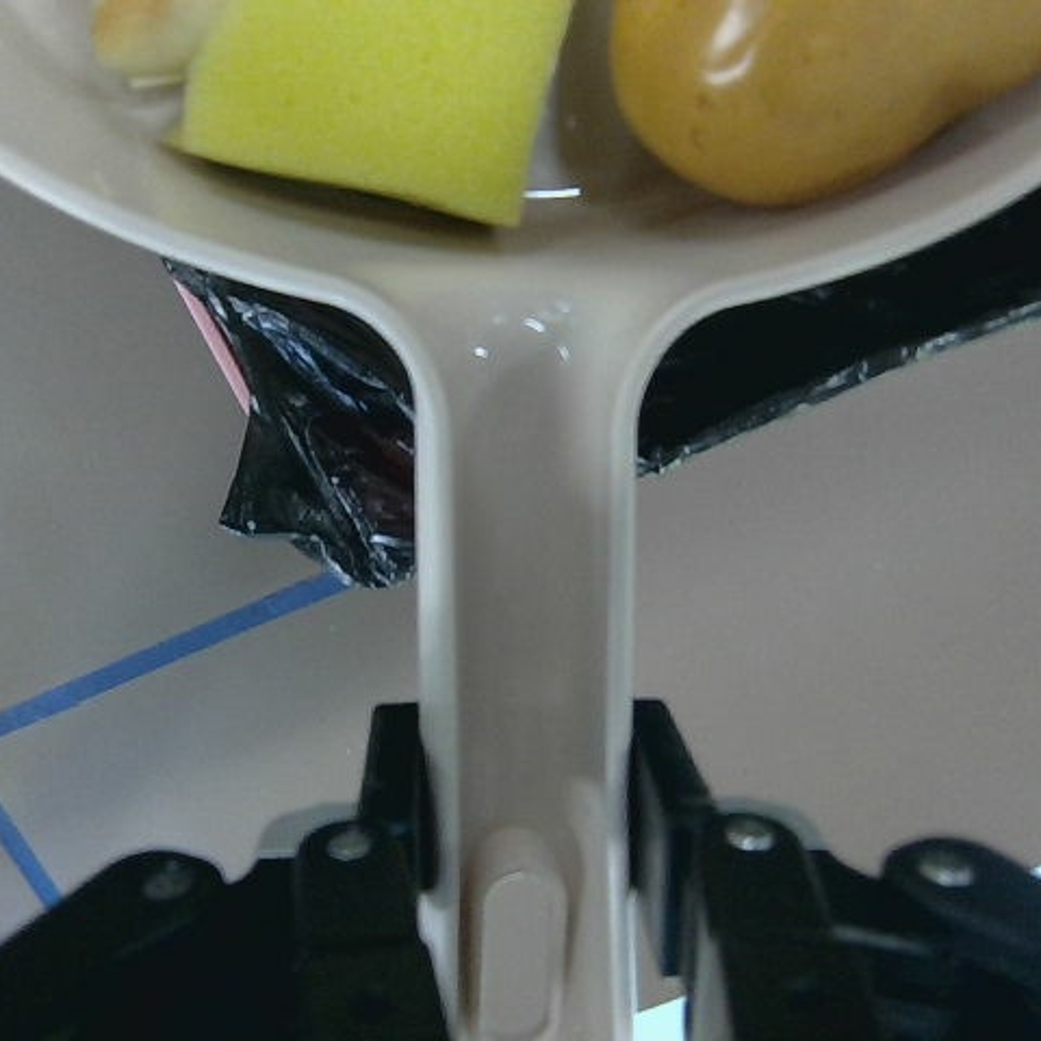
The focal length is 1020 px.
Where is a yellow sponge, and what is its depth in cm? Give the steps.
Location: (406, 98)
Edge pixels: (206, 38), (538, 114)
Size in the image = √((538 - 206)² + (114 - 38)²) = 341 px
Physical size ≈ 5.3 cm
Depth = focal length × physical size / size in the image = 1020 × 5.3 / 341 = 15.9 cm
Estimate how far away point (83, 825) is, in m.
0.42
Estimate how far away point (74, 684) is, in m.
0.41
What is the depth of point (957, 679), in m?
0.40
